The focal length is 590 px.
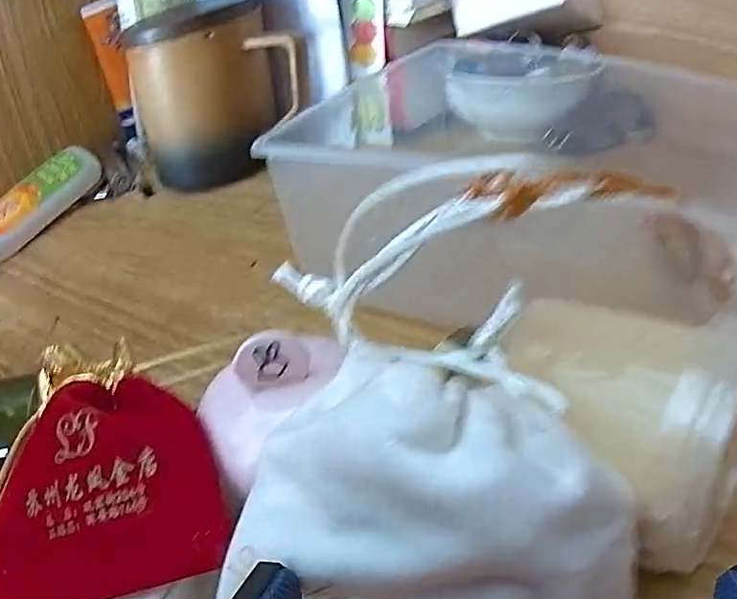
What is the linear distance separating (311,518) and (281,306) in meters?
0.16

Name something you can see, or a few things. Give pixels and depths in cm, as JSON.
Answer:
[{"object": "cream jar", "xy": [667, 415], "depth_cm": 11.2}, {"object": "white bag", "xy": [456, 578], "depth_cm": 9.7}]

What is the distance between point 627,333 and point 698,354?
0.02m

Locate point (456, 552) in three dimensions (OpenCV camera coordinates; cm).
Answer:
(1.4, 4.3, 9.5)

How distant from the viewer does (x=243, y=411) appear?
16.2 centimetres

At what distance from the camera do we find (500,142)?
1.115ft

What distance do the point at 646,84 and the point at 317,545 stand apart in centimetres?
26.9

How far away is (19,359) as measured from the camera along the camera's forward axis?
0.27 m

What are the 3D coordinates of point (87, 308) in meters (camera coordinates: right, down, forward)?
(-0.150, -0.002, 0.292)

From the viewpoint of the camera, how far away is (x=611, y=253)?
168mm

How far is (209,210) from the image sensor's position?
1.146 feet

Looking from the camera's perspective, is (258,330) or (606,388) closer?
(606,388)

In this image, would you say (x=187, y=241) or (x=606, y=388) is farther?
(x=187, y=241)

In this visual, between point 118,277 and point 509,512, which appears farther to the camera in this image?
point 118,277

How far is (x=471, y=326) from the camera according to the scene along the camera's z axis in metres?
0.22

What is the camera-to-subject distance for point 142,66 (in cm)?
32.2

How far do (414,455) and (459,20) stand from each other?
0.32m

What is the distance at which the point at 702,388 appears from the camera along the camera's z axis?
110mm
